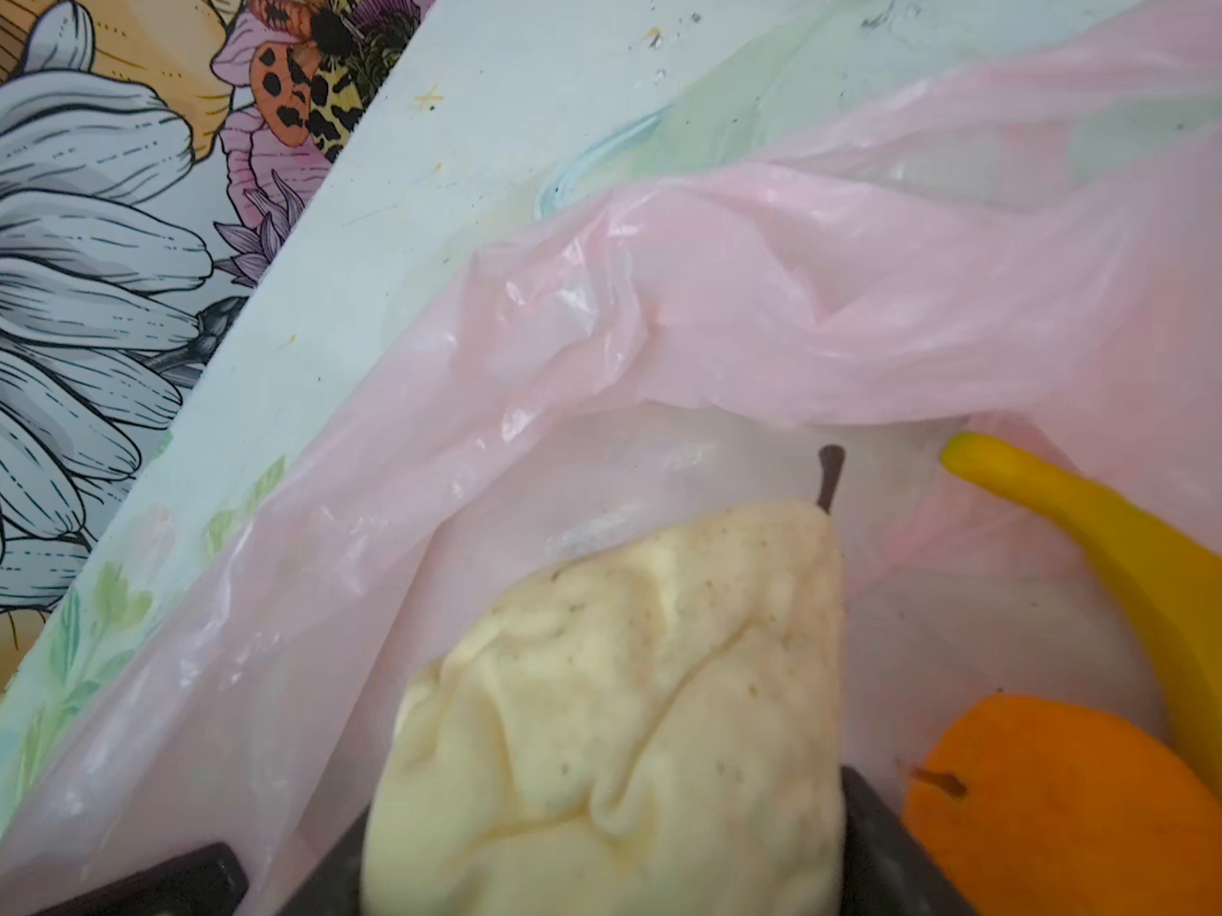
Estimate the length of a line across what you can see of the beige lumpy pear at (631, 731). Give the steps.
Physical size ≈ 5.4 cm
Endpoints: (395, 731), (838, 731)
Apparent size = 838 - 395 = 443 px
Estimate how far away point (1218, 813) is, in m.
0.107
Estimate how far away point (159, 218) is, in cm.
35.6
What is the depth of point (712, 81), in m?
0.259
